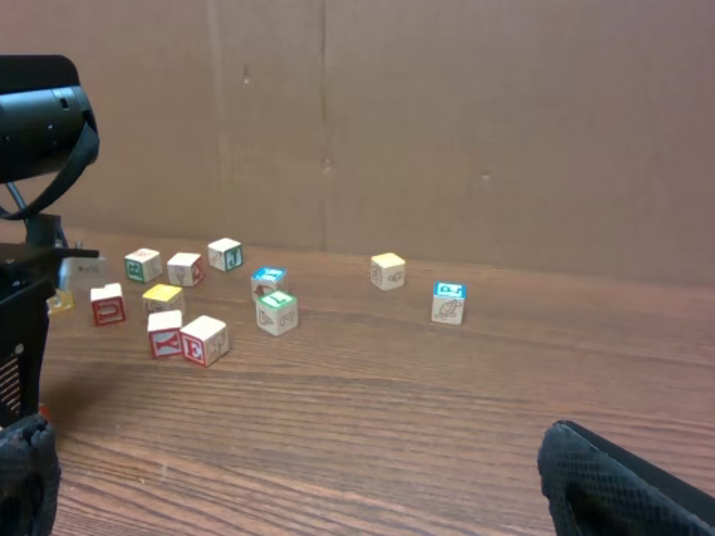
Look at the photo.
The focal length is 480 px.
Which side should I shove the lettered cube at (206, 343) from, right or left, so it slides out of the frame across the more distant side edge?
Left
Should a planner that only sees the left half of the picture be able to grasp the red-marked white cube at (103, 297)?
Yes
